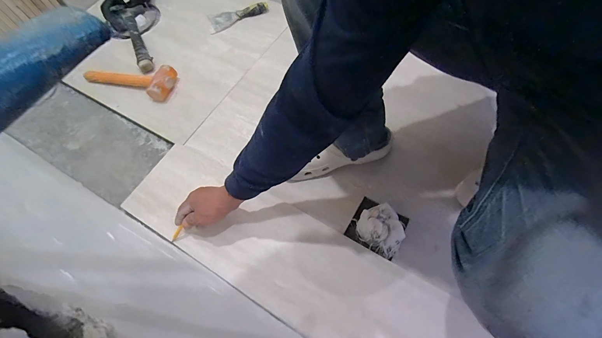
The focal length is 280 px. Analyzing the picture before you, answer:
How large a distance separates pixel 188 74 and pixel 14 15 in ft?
2.009

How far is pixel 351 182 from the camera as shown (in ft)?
2.131

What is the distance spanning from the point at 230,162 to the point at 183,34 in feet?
1.847

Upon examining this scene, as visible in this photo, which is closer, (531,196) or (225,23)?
(531,196)

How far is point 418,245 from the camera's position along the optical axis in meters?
0.590

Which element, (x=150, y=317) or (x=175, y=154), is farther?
(x=175, y=154)

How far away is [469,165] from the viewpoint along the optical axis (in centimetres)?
62.7

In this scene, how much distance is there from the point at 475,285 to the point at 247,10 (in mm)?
994

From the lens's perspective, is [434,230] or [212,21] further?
[212,21]

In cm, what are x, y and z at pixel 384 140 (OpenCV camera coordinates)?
(18.9, -6.4, 64.0)

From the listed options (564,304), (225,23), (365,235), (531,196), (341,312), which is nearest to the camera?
(564,304)

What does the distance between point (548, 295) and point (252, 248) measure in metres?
0.477

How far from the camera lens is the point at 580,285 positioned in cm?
22.2

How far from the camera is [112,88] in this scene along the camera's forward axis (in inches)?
32.54

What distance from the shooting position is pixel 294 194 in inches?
25.29

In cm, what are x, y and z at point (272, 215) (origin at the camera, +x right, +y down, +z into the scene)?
(-6.4, 10.2, 62.5)

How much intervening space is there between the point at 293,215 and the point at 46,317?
1.745ft

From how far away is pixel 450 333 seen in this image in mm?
497

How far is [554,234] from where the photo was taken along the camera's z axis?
239 millimetres

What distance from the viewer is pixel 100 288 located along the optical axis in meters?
0.173

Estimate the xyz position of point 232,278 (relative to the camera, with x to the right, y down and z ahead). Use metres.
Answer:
(-0.138, 0.221, 0.570)

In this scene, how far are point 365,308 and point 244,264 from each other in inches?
9.85

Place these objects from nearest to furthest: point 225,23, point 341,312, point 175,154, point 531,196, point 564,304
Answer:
point 564,304, point 531,196, point 341,312, point 175,154, point 225,23
